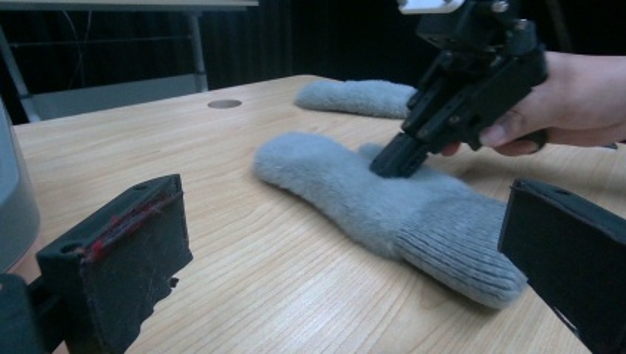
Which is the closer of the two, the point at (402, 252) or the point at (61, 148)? The point at (402, 252), I think.
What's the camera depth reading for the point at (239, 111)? I'd estimate 44.3cm.
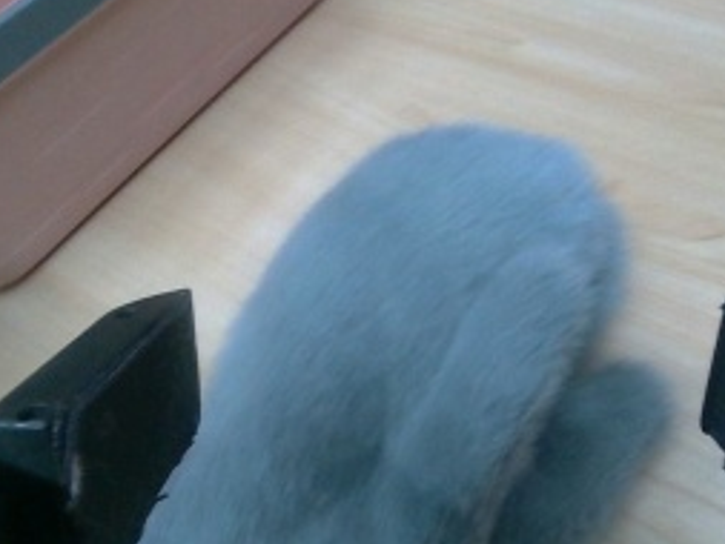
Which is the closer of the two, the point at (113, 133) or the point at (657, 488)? The point at (657, 488), I think.
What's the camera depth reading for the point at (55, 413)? I'd estimate 6.4cm.
